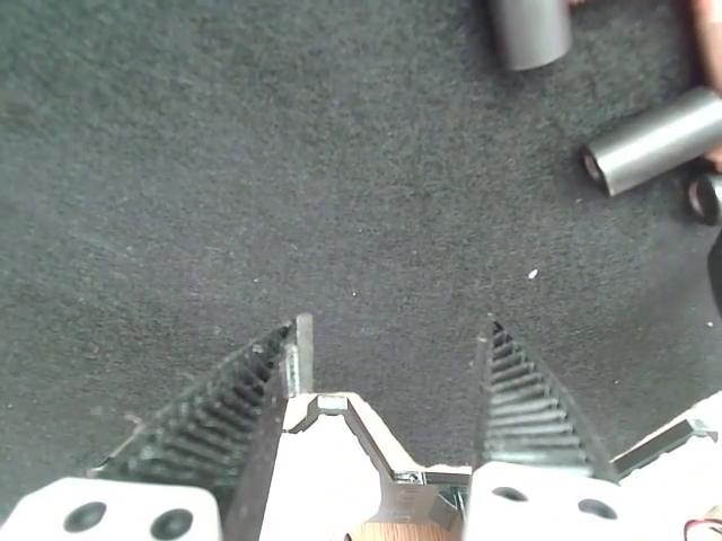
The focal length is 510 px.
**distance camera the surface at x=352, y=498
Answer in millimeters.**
217 mm

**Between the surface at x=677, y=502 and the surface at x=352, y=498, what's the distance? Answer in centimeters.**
14.6 cm

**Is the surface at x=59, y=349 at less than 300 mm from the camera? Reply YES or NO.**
YES

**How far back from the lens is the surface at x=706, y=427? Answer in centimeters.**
20.7 cm

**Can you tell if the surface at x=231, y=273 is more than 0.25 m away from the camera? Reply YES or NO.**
NO

